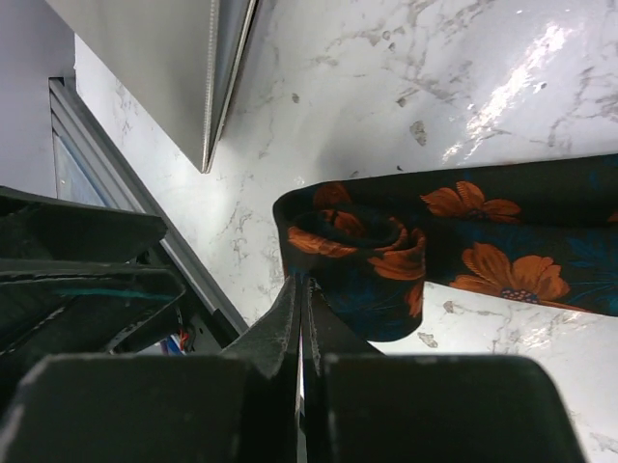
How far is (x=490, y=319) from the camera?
16.8 centimetres

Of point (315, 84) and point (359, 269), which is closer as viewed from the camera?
point (359, 269)

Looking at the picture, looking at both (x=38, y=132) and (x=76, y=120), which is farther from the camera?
(x=38, y=132)

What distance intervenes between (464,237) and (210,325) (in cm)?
26.1

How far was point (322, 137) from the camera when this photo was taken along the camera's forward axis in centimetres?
20.0

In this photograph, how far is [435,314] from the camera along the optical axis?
186 mm

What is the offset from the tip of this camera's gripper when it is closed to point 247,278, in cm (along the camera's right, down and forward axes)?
(-4.4, 1.5, 14.5)

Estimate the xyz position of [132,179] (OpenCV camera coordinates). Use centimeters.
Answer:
(-17.8, -5.4, 38.4)

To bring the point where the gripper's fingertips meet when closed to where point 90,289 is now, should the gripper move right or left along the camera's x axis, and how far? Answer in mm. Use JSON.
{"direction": "left", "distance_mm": 76}

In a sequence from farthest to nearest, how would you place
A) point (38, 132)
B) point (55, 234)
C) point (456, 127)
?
1. point (38, 132)
2. point (55, 234)
3. point (456, 127)

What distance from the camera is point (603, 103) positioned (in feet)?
0.390

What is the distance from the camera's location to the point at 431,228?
0.159 meters

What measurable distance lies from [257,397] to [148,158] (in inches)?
13.59

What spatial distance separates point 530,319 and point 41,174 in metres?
0.635

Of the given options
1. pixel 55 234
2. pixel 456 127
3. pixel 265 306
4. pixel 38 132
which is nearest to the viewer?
pixel 456 127

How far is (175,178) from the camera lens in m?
0.322

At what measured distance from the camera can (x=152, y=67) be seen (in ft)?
0.760

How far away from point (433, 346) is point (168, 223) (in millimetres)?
269

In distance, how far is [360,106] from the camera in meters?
0.179

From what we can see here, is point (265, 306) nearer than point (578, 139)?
No

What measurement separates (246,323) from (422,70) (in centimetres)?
23.7

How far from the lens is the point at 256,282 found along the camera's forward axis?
0.288 m

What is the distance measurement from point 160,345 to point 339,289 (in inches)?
13.63

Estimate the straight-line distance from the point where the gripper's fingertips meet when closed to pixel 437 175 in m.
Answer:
0.074

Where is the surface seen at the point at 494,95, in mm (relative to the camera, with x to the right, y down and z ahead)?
(70, -51, 139)

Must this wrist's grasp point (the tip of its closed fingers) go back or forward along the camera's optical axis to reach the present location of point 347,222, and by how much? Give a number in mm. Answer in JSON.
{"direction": "forward", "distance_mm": 18}

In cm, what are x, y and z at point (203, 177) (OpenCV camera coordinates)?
(-8.0, -4.3, 29.1)
